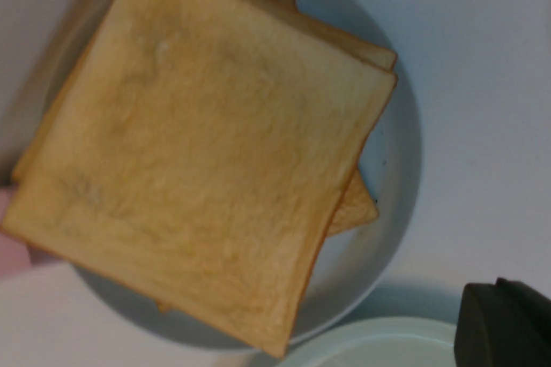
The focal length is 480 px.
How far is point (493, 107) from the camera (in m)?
0.263
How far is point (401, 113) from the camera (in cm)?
24.7
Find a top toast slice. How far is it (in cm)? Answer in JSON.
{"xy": [202, 160], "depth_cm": 19.7}
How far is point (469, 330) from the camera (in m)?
0.107
